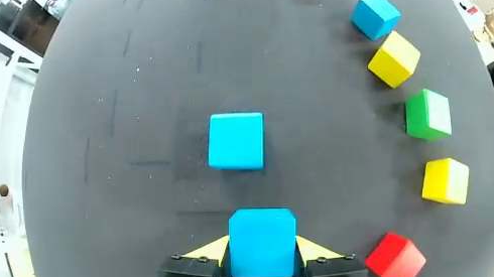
**camera to the red cube at column 396, row 260 distance pls
In centimeters, please.**
About 10.8 centimetres from the camera.

**Quick check: how far is the red cube at column 396, row 260 from the blue cube at column 235, row 148? In centimeters, please.**
It's about 12.7 centimetres.

**Check whether the blue cube at column 235, row 148 measures more than 1 centimetre from side to side. True or false?**
true

**If I'm looking through this camera, how far away is the yellow cube at column 394, row 62? In centimeters, please.**
Somewhere near 12.5 centimetres.

